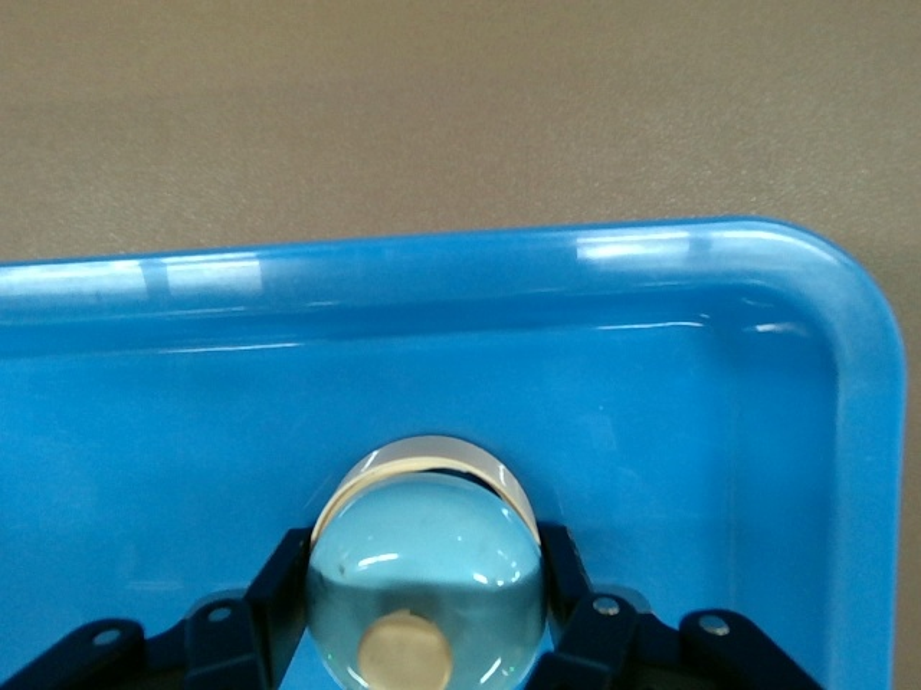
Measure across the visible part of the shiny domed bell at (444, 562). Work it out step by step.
Physical size ≈ 5.4 cm
Edge pixels: (308, 562), (543, 562)
Apparent size = 543 - 308 = 235 px
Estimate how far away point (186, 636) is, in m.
0.10
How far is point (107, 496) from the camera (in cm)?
15.6
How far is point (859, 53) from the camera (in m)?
0.14
